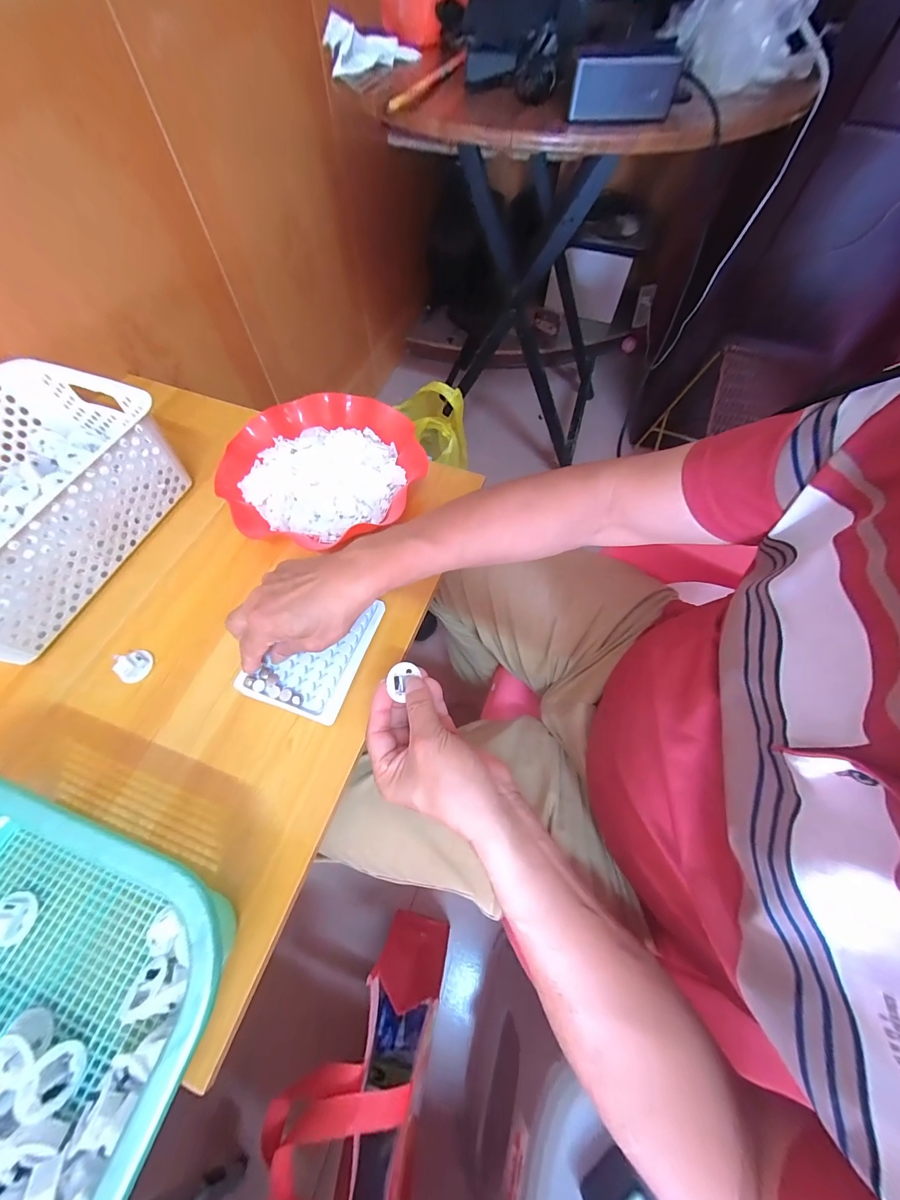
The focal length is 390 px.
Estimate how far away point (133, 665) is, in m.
0.374
